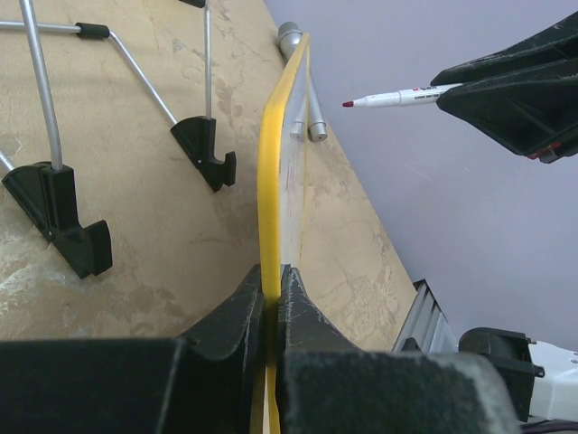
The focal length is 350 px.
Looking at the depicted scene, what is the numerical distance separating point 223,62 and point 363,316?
37.4cm

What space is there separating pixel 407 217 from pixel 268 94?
13.69 inches

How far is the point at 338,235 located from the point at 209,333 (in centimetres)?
42.2

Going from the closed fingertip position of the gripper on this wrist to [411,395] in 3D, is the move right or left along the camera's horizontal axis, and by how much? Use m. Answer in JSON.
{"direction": "right", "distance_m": 0.019}

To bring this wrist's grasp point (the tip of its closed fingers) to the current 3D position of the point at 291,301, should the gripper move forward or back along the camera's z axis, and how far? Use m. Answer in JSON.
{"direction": "back", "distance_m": 0.036}

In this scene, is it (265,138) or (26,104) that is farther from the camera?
(26,104)

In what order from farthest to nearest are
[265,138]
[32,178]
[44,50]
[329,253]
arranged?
[329,253] > [44,50] > [32,178] > [265,138]

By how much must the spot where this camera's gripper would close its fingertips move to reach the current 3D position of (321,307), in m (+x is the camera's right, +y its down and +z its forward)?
(0.039, 0.074, 0.247)

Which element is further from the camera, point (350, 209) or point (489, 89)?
point (350, 209)

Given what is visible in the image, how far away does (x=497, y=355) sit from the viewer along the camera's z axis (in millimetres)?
368

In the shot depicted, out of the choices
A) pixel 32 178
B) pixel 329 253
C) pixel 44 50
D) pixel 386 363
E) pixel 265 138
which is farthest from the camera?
pixel 329 253

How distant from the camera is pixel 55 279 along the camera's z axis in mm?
200

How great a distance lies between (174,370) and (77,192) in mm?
234

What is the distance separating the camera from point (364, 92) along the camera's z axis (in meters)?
0.659

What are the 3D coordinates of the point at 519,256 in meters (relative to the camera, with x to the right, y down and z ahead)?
(0.388, 0.063, 0.602)

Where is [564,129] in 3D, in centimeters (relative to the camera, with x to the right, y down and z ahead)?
(17.3, -5.8, 22.3)

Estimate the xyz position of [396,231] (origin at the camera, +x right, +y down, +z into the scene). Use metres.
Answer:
(0.197, 0.023, 0.686)

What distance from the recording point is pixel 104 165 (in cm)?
25.5

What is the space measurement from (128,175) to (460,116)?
0.786ft

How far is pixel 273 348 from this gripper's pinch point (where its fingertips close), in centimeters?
4.2

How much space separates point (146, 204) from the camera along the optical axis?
0.269 m

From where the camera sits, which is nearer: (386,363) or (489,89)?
(386,363)

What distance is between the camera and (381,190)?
68.2cm

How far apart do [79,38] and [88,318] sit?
228mm

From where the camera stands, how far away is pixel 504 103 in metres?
0.218

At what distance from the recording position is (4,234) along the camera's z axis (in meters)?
0.190

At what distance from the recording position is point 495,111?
22.4 cm
